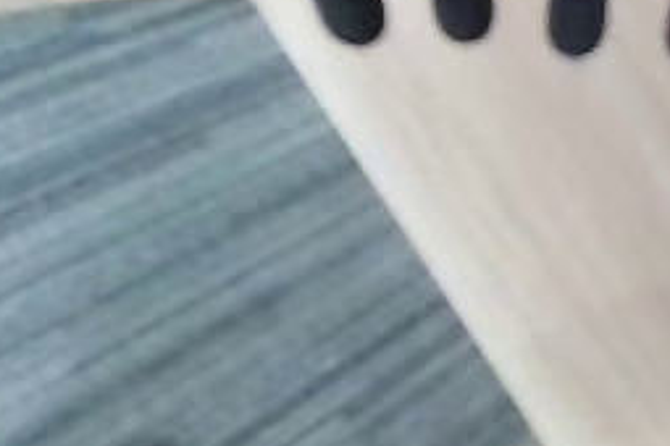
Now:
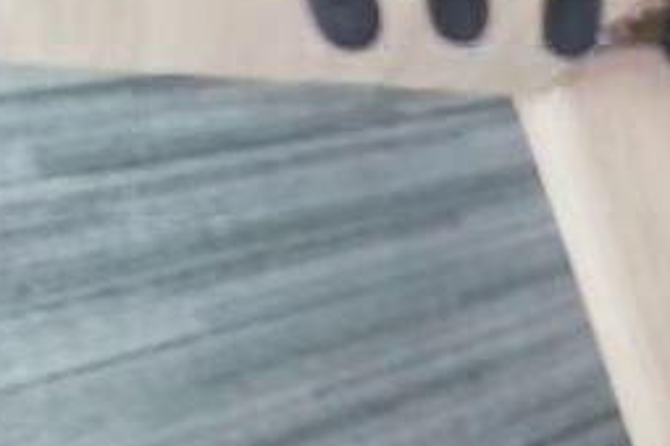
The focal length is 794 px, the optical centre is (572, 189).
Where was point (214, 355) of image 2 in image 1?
out of view
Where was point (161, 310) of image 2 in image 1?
out of view
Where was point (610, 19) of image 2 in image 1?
out of view
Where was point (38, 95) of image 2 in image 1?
out of view
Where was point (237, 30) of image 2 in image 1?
out of view
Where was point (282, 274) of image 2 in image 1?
out of view
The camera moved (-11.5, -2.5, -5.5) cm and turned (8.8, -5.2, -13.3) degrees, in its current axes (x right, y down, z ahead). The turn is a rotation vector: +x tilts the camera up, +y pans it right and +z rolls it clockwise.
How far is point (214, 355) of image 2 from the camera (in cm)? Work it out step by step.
Match in image 1: out of view, so can't triangulate
Estimated depth ~ 55.6 cm
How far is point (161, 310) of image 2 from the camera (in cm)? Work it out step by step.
Match in image 1: out of view, so can't triangulate
Estimated depth ~ 54.8 cm
